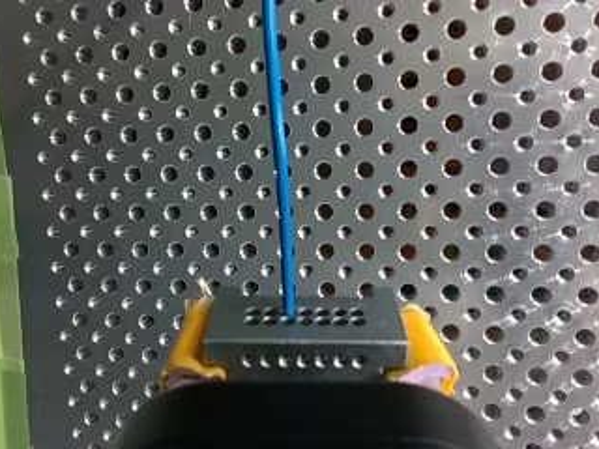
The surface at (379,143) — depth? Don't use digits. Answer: two hundred sixty-six millimetres
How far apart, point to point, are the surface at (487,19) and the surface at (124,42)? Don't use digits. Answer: one hundred seventy-two millimetres
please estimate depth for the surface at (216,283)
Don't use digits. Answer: two hundred ninety-nine millimetres
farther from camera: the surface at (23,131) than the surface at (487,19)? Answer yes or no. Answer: yes
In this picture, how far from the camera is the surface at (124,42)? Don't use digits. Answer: two hundred eighty-two millimetres
